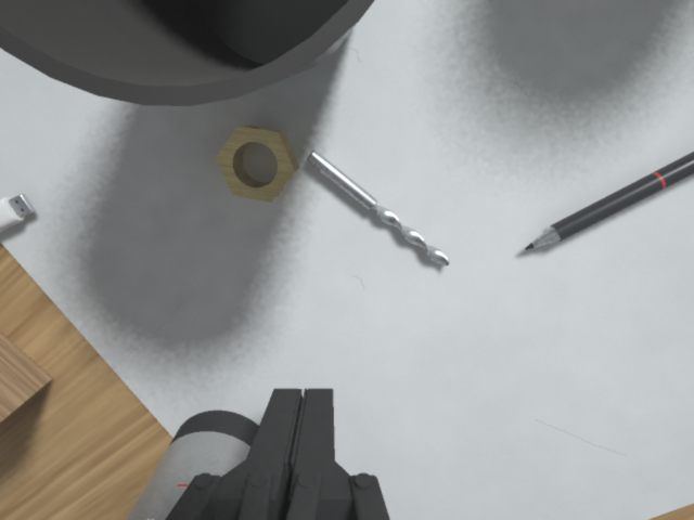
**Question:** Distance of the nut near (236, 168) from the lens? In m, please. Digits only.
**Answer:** 0.16

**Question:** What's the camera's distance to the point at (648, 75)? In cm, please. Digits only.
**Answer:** 15

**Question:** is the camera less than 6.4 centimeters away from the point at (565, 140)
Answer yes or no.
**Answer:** no

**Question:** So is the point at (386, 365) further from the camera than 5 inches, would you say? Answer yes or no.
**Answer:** yes

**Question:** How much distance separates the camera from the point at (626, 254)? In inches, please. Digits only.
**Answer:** 7

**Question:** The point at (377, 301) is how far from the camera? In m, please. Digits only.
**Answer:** 0.18

